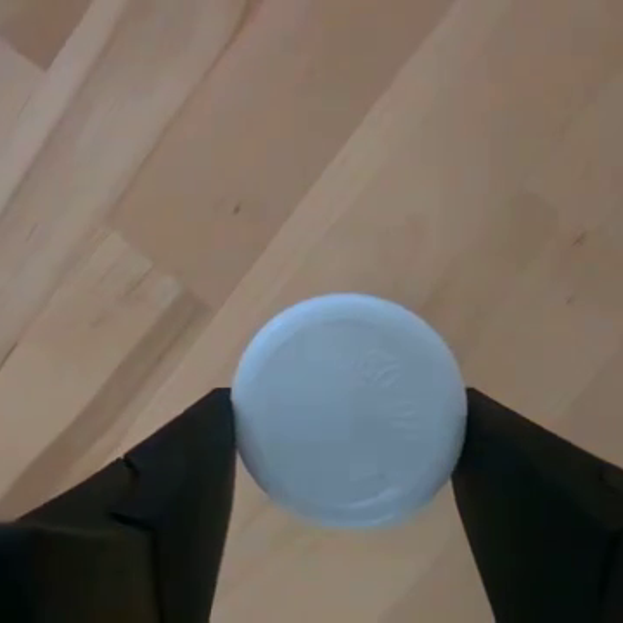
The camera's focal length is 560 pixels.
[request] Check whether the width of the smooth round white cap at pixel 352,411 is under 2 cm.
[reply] No
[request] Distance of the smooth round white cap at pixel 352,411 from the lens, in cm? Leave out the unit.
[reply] 9.3
